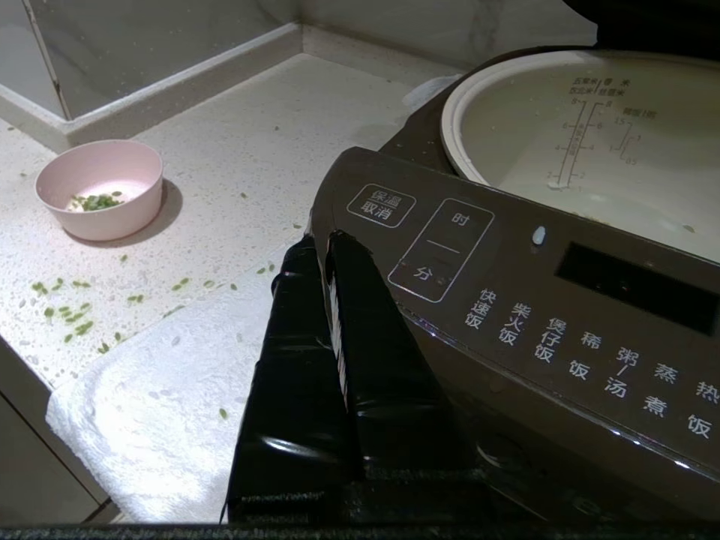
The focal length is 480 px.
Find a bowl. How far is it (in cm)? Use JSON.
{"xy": [111, 169], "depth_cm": 50.4}
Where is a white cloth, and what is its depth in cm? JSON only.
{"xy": [134, 415], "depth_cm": 32.6}
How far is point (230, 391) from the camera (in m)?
0.34
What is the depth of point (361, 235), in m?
0.18
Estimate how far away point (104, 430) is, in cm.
31.9
